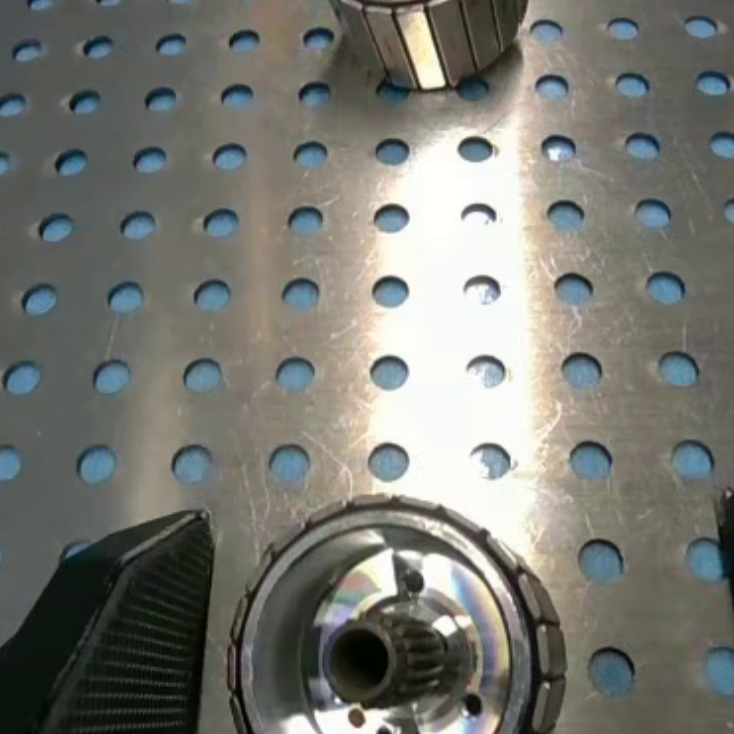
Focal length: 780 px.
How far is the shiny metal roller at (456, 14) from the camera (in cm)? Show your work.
Real size ≈ 3.6 cm
Edges: (337, 14), (523, 14)
Size in the image = 523 − 337 = 186 px
Distance = focal length × real size ÷ size in the image = 780 × 3.6 ÷ 186 = 15.1 cm
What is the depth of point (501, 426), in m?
0.122
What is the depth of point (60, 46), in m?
0.167
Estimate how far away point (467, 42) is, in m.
0.145
